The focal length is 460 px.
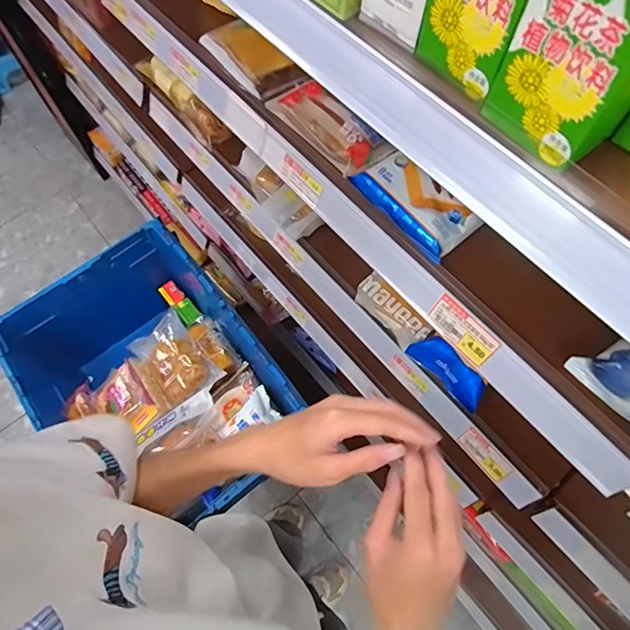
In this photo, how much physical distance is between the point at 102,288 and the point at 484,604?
1.294m

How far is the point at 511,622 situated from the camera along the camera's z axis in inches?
46.43

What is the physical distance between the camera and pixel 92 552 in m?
0.301

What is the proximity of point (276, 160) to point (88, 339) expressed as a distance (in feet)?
2.638

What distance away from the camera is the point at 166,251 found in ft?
3.545

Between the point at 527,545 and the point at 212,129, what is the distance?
85.4 cm

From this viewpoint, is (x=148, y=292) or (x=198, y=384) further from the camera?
(x=148, y=292)

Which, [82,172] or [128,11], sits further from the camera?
[82,172]

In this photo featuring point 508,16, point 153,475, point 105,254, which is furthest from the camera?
point 105,254

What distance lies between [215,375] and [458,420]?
1.574 ft

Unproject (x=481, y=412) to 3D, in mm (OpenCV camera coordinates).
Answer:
(206, 120, 561)

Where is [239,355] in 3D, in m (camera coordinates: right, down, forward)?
(-0.166, 0.089, 1.005)

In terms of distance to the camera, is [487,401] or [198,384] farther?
[198,384]

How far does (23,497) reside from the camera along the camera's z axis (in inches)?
10.94

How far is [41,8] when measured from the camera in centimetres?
128.3

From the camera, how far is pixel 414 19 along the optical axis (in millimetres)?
300

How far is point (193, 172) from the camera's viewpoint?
1002mm

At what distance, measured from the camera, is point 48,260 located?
1.803 meters

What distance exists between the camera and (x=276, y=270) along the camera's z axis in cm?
91.7

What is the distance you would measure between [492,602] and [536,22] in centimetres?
140.6

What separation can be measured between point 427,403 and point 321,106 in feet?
1.289

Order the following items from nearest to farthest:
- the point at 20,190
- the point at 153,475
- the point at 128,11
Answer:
the point at 153,475
the point at 128,11
the point at 20,190

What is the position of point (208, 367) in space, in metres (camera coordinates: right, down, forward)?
(-0.208, 0.102, 0.890)
